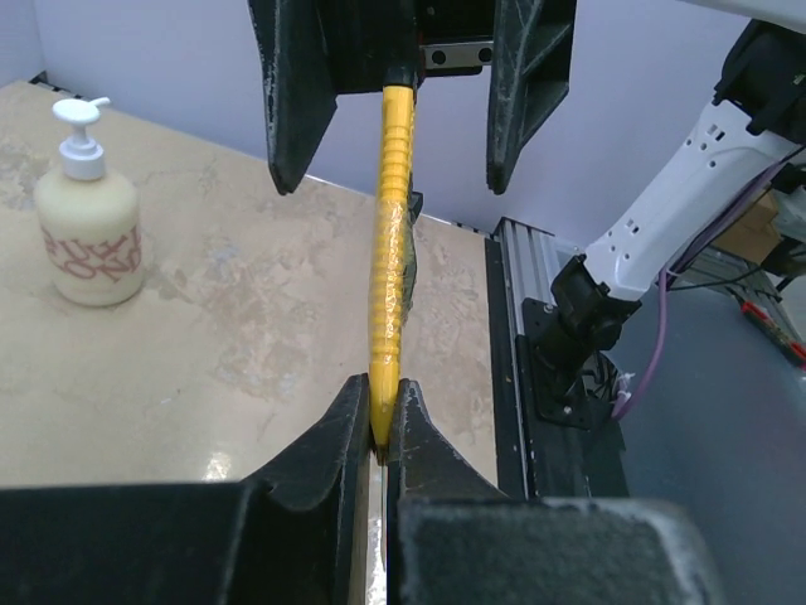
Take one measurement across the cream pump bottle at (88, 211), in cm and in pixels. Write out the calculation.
Real span ≈ 18.5 cm
Endpoints: (62, 100), (110, 303)
Apparent span = √((110 - 62)² + (303 - 100)²) = 209 px
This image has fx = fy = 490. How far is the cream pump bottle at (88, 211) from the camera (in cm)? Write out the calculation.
Distance from the camera = focal length · real span / apparent span = 490 · 18.5 / 209 = 43.4 cm
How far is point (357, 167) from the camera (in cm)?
78.8
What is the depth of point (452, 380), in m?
0.564
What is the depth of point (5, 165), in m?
0.557
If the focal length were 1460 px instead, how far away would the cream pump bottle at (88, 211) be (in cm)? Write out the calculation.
Distance from the camera = focal length · real span / apparent span = 1460 · 18.5 / 209 = 129.2 cm
